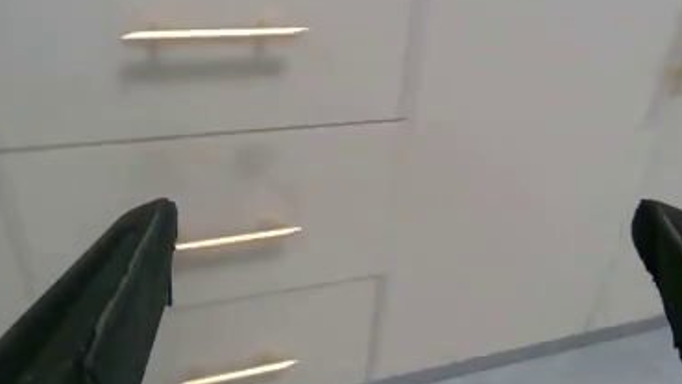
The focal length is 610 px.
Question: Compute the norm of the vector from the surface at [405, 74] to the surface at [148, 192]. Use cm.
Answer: It comes to 31.0 centimeters.

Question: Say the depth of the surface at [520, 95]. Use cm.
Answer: Close to 75.1 centimeters.

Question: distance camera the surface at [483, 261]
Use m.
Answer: The surface at [483, 261] sits about 0.901 meters away.

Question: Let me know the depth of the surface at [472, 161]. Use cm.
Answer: I'd estimate 78.5 centimeters.

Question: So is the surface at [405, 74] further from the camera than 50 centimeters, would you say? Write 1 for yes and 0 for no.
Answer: 1

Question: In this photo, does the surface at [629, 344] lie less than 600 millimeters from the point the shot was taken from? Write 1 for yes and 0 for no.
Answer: 0

